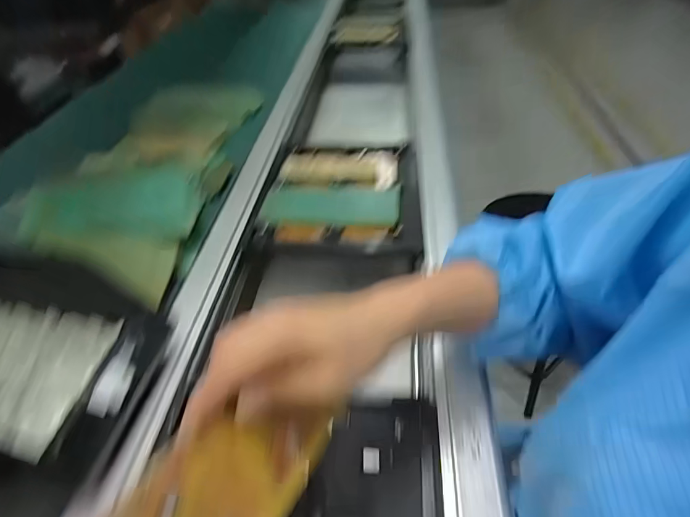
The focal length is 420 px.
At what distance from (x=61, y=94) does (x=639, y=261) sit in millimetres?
1970

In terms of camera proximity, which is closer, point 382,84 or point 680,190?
point 680,190

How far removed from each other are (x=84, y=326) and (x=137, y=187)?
202 mm

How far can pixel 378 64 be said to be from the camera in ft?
3.604

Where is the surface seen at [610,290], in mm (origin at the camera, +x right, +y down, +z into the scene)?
(167, 20, 265)

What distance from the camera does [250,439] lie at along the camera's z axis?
0.251 m

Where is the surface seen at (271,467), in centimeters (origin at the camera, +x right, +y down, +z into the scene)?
(-4.5, 12.7, 25.6)

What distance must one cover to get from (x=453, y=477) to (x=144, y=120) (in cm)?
98.1

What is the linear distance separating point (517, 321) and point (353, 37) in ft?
3.139

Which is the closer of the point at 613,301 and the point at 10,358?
the point at 613,301

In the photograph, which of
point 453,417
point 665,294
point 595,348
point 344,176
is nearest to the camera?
point 665,294

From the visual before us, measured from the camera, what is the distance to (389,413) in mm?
363

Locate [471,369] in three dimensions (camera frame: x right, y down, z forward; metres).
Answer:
(0.106, 0.093, 0.354)

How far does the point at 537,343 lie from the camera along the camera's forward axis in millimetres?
326

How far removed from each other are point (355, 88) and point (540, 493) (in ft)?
3.525

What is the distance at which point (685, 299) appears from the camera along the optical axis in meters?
0.204

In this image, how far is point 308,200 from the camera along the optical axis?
1.947ft

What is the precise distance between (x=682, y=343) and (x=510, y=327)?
126mm

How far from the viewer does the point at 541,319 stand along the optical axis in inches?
12.41

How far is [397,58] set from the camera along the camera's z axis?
1.098 m

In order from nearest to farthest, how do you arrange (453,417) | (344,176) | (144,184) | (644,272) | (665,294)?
(665,294)
(644,272)
(453,417)
(144,184)
(344,176)

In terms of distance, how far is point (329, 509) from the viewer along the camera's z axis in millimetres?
330

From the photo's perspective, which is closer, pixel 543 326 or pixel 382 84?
pixel 543 326
